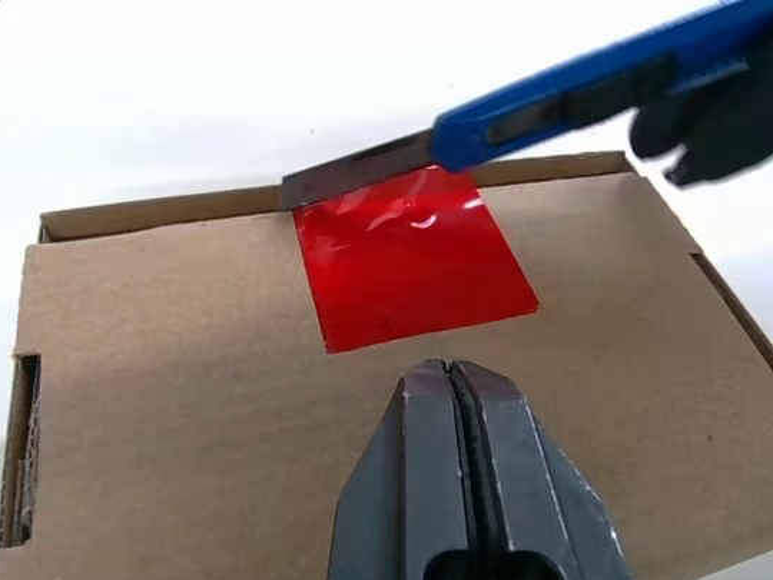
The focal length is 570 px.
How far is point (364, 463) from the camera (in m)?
0.075
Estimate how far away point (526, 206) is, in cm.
15.8
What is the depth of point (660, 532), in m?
0.110
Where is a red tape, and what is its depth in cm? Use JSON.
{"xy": [408, 257], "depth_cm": 14.5}
